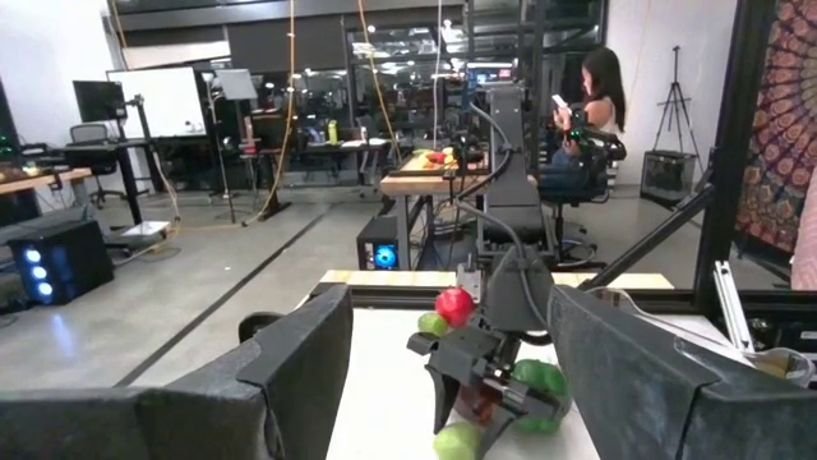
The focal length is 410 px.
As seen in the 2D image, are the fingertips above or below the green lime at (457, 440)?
The fingertips appear above the green lime at (457, 440) in the 2D image.

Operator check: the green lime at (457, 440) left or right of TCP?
The green lime at (457, 440)? right.

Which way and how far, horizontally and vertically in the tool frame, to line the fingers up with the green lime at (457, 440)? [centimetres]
Move 3.9 centimetres right and 31.7 centimetres down.

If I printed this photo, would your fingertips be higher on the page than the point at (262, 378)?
Yes.

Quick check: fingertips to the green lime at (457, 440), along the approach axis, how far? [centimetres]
About 25.7 centimetres, forward only.

